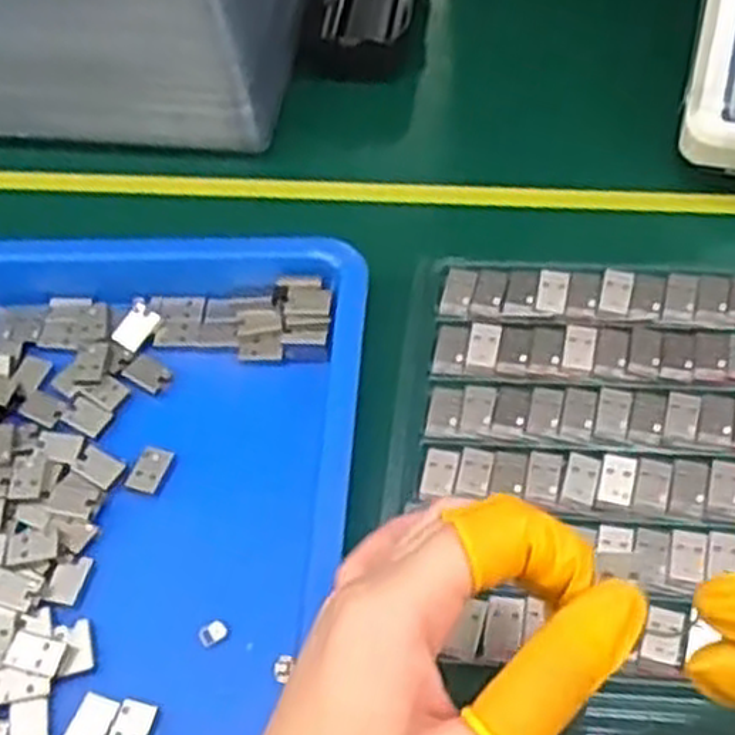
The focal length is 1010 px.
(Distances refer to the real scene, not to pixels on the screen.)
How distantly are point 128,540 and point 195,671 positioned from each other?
0.055 metres

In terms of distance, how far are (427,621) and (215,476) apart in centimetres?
16.3

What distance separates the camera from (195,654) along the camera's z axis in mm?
333

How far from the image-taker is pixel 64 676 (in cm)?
33.1

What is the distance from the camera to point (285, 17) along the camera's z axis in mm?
468

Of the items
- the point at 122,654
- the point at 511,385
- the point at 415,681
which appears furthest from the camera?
the point at 511,385

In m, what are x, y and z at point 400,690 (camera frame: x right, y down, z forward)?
(0.007, 0.070, 0.214)

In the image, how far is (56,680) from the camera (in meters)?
0.330

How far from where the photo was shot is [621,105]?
55.6 cm

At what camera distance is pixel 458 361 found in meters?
0.384

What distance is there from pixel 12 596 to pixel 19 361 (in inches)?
3.95

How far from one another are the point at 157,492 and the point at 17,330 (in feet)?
0.323

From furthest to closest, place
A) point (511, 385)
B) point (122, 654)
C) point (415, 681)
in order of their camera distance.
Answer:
point (511, 385)
point (122, 654)
point (415, 681)

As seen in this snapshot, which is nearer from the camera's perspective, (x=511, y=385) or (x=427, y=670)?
(x=427, y=670)

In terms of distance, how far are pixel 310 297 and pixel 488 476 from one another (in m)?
0.104

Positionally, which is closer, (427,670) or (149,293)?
(427,670)

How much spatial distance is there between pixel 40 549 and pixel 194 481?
5.7 cm

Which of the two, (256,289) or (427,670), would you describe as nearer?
(427,670)

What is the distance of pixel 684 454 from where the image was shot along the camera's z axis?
13.83 inches

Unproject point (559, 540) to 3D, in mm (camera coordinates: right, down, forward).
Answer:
(45, 41, 234)

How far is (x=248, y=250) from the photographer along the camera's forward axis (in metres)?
0.411

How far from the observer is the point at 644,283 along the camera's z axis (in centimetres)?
39.5

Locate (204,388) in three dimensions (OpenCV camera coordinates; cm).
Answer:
(-6.3, 0.8, 39.3)
